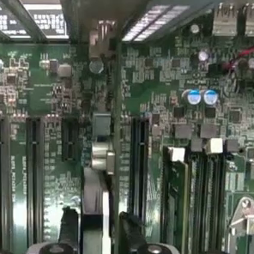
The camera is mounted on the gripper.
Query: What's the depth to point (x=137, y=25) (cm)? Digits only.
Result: 13.8
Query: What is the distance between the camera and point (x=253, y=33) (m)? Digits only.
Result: 0.190
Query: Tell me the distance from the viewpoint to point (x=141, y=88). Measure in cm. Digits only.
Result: 20.1
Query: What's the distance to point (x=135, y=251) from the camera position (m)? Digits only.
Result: 0.111
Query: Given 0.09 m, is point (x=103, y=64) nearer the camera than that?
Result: No
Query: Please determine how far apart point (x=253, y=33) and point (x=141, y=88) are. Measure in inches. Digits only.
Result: 2.6
